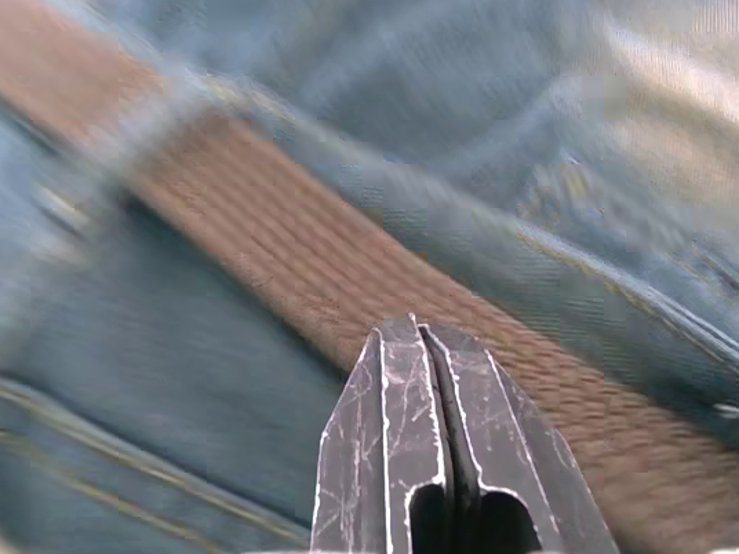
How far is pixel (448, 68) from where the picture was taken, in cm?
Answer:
About 15.7 cm.
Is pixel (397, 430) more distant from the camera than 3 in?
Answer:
No
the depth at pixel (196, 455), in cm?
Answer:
It's about 10.5 cm away.
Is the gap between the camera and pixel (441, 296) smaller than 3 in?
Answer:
No
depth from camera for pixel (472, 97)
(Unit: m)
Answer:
The depth is 0.151 m.
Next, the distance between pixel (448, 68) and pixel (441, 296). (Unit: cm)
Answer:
They're about 8.3 cm apart.
